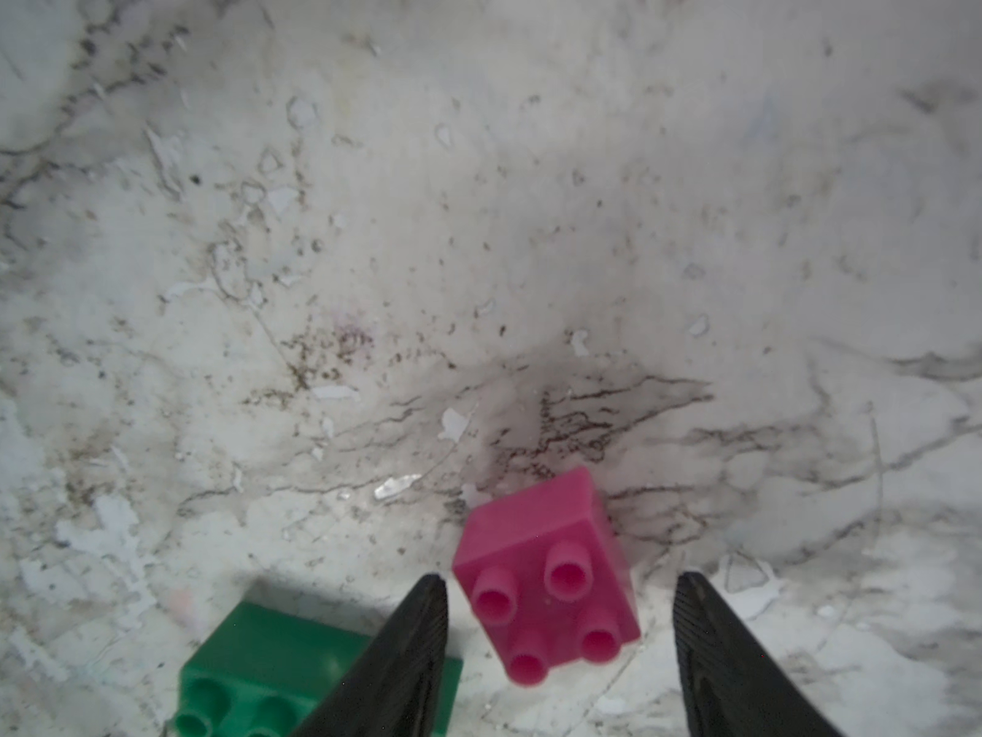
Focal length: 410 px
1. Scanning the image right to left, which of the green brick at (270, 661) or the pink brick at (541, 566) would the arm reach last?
the green brick
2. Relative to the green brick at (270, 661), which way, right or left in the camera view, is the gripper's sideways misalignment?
right
